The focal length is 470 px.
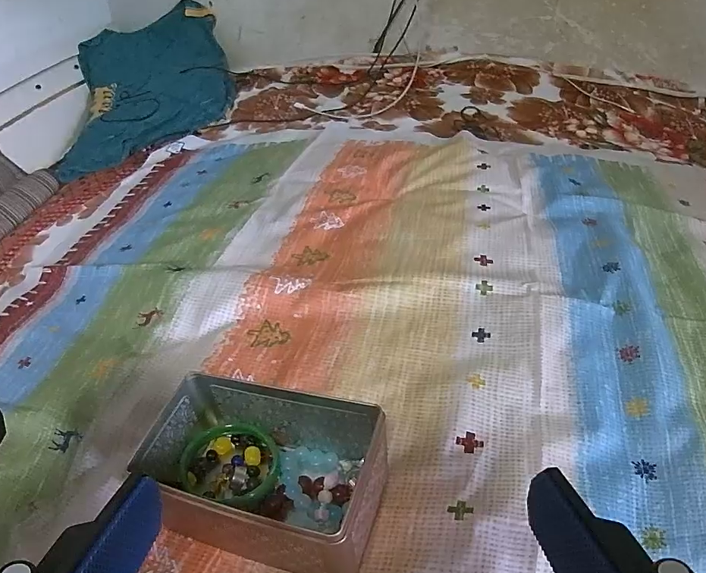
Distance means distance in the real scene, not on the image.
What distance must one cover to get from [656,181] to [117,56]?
128.2 cm

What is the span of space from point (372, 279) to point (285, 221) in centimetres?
17.2

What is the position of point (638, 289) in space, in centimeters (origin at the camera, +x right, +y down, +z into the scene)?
(29.9, -0.6, 42.6)

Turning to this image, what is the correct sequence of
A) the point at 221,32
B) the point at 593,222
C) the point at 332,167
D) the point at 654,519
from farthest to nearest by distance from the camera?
the point at 221,32, the point at 332,167, the point at 593,222, the point at 654,519

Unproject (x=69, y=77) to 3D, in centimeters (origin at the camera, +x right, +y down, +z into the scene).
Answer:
(-76.9, -60.8, 102.3)

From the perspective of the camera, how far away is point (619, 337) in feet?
1.246

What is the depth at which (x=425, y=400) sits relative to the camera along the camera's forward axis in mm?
352

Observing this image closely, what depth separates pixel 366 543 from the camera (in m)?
0.255

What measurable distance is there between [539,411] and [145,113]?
0.996m

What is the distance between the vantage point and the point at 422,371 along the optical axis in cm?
37.7

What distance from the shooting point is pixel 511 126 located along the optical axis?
0.808 m

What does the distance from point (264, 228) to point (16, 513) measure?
428 millimetres

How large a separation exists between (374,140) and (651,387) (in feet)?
1.954

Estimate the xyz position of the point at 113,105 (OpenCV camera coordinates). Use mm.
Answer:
(-565, -453, 956)

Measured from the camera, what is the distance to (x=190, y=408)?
0.309m

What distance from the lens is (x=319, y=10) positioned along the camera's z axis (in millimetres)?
1032

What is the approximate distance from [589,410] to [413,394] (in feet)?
0.471

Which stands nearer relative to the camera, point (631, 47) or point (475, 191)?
point (475, 191)

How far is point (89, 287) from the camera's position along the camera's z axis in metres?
0.525

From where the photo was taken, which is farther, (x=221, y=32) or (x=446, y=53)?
(x=221, y=32)

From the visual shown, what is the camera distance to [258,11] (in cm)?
106.7

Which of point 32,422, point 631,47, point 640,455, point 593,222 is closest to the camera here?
point 640,455
